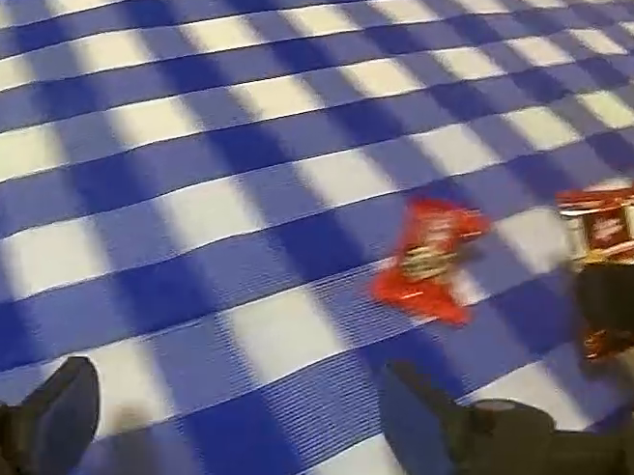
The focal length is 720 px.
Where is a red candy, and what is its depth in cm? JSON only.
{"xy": [441, 228], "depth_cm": 22.7}
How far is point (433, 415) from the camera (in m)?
0.112
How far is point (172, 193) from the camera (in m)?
0.256
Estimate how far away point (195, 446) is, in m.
0.184
